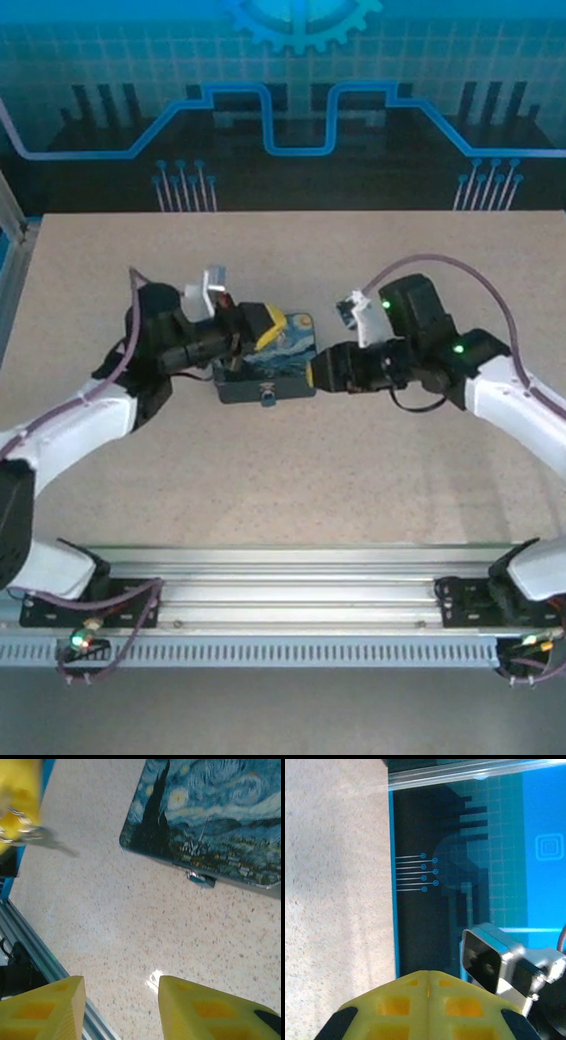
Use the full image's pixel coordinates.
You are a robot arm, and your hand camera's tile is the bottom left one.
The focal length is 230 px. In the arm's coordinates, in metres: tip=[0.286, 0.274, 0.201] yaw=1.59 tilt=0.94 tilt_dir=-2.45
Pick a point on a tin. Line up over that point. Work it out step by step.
Tin: at (222, 817)
Going straight down, the gripper lands at: (241, 965)
Error right in the picture: about 0.018 m (measured parallel to the ground, though from here the point appears left of the landing spot)
Error up in the picture: about 0.124 m
Picture right, in the arm's axes = (cos(yaw), sin(yaw)) = (cos(1.59), sin(1.59)) = (-0.019, 1.000)
Picture up, in the arm's axes = (-sin(yaw), cos(yaw)) = (-1.000, -0.019)
Move = error right * picture right + error up * picture up = 0.018 * (-0.019, 1.000) + 0.124 * (-1.000, -0.019) = (-0.124, 0.016) m
New position = tip + move = (0.286, 0.274) + (-0.124, 0.016) = (0.162, 0.290) m
Length of the move = sqrt((-0.124)^2 + 0.016^2) = 0.125 m
Lined up before the move (within 0.02 m)? 0.125 >= 0.02, so no
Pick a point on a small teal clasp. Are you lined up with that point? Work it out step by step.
Small teal clasp: at (201, 879)
Going straight down, the gripper lands at: (241, 965)
Error right in the picture: about -0.021 m
Error up in the picture: about 0.089 m
Picture right, in the arm's axes = (cos(yaw), sin(yaw)) = (cos(1.59), sin(1.59)) = (-0.019, 1.000)
Picture up, in the arm's axes = (-sin(yaw), cos(yaw)) = (-1.000, -0.019)
Move = error right * picture right + error up * picture up = -0.021 * (-0.019, 1.000) + 0.089 * (-1.000, -0.019) = (-0.089, -0.023) m
New position = tip + move = (0.286, 0.274) + (-0.089, -0.023) = (0.197, 0.251) m
Length of the move = sqrt((-0.089)^2 + (-0.023)^2) = 0.092 m
Lined up (within 0.02 m)? 0.092 >= 0.02, so no
